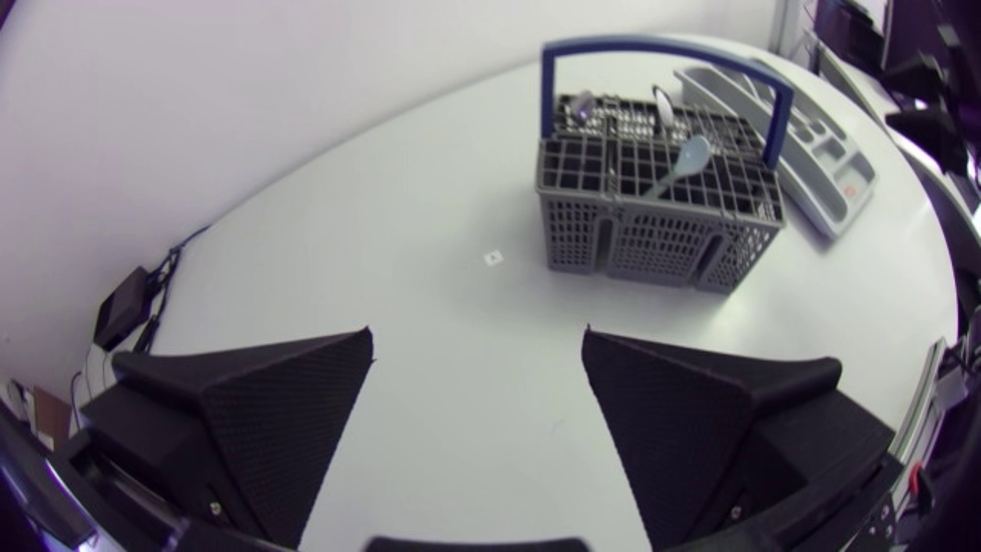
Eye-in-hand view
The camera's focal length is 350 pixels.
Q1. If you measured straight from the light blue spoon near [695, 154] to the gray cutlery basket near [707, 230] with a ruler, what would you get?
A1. Approx. 6 centimeters

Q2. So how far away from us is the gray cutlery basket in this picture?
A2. Approx. 24 centimeters

